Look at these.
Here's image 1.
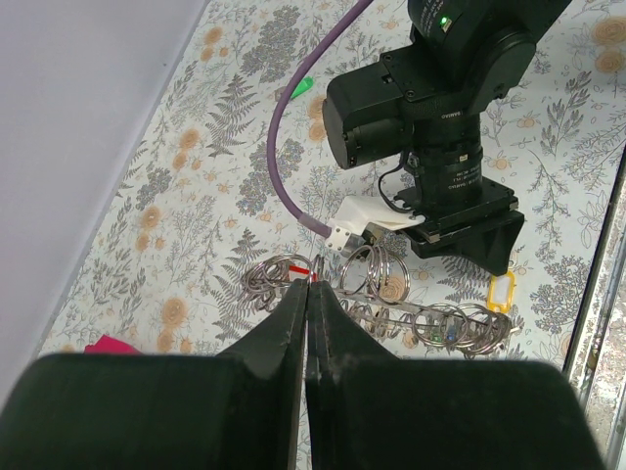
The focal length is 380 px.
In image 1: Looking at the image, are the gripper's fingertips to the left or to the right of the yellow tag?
Left.
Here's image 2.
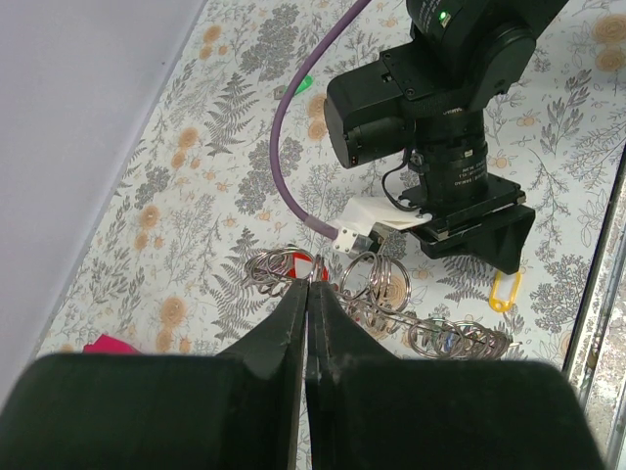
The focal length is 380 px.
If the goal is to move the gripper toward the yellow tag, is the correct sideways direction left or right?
Right.
